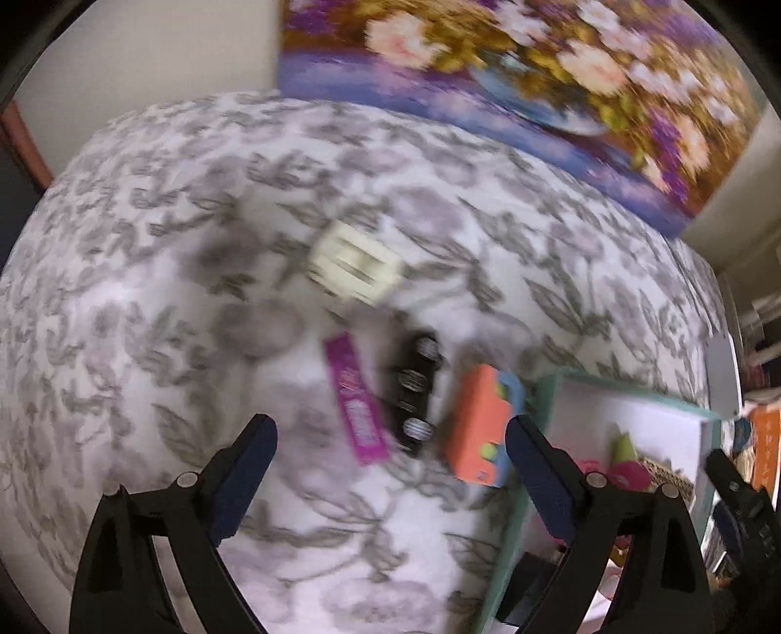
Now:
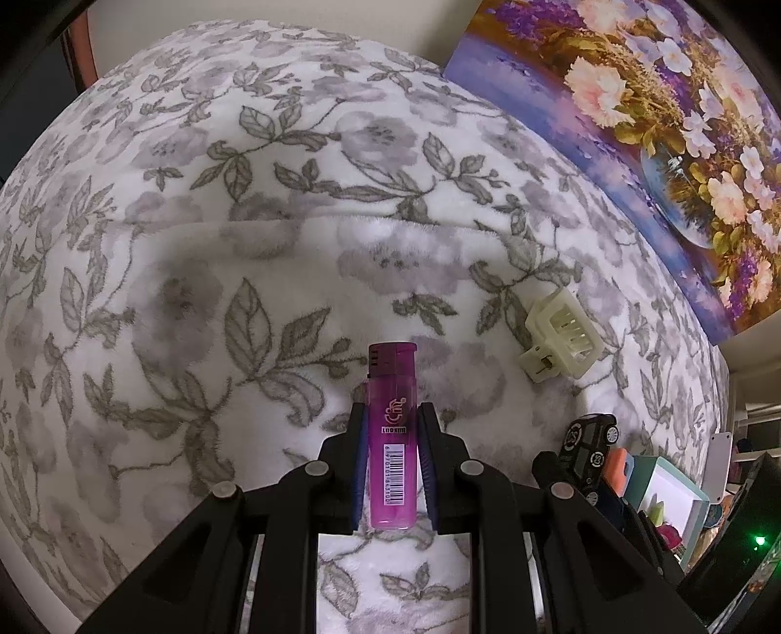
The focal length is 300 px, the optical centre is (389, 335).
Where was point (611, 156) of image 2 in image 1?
[443, 89]
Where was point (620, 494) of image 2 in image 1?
[502, 424]
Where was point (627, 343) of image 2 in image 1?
[492, 254]
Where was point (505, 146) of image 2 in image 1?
[326, 131]
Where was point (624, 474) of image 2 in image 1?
[503, 399]
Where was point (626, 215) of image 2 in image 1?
[490, 137]
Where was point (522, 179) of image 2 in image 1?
[337, 151]
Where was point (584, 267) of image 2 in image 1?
[393, 198]
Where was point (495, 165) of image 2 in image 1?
[309, 151]
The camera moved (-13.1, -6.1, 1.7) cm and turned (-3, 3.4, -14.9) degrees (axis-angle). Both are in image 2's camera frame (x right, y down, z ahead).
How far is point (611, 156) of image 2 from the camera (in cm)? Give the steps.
Match in image 1: (443, 89)
Lens distortion: too large to triangulate
Estimated depth ≈ 21.8 cm
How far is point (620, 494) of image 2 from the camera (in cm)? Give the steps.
Match in image 1: (502, 424)
Lens distortion: too large to triangulate
Estimated depth ≈ 15.2 cm
